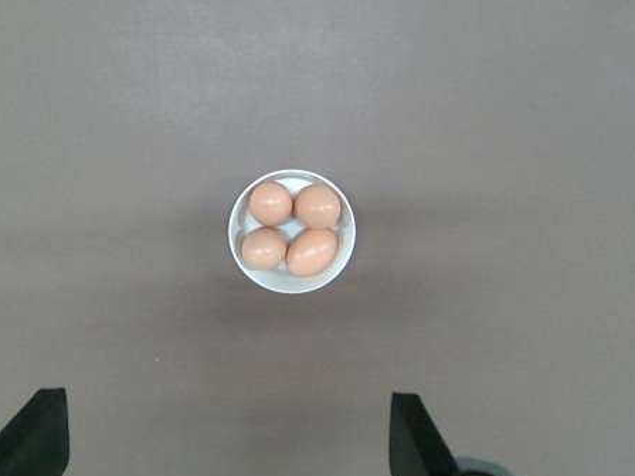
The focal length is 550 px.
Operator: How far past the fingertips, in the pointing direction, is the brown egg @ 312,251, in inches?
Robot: About 13.7 in along the axis.
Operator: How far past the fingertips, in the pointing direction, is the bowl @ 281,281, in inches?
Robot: About 14.4 in along the axis.
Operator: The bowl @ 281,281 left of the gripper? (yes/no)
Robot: no
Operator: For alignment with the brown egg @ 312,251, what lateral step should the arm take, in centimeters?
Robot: About 5.4 cm right.
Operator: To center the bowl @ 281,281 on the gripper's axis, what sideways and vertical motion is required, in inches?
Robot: The gripper should go 1.0 in right and 2.3 in down.
